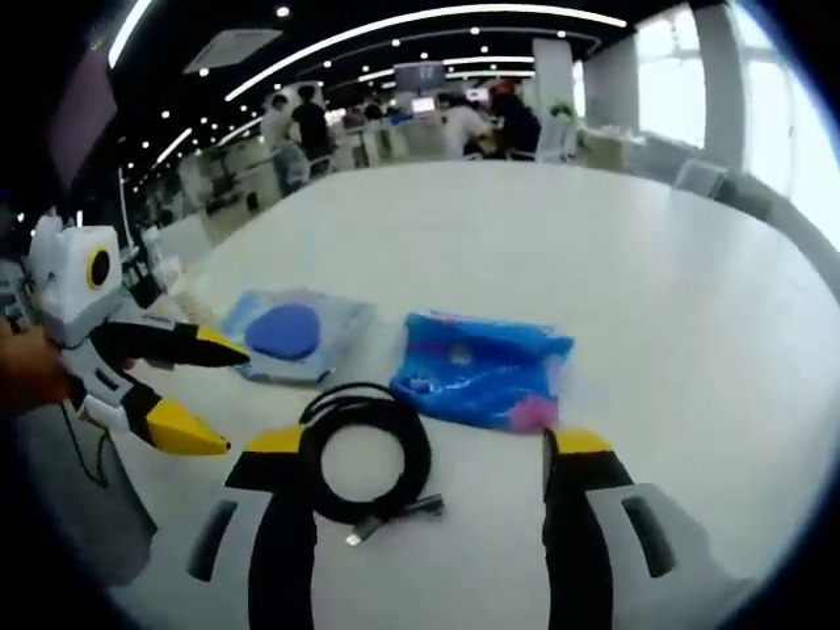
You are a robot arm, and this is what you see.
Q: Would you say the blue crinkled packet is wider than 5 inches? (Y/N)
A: N
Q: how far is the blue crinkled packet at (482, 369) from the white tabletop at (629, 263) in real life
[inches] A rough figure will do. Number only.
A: 11
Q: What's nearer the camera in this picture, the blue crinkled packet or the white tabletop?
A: blue crinkled packet
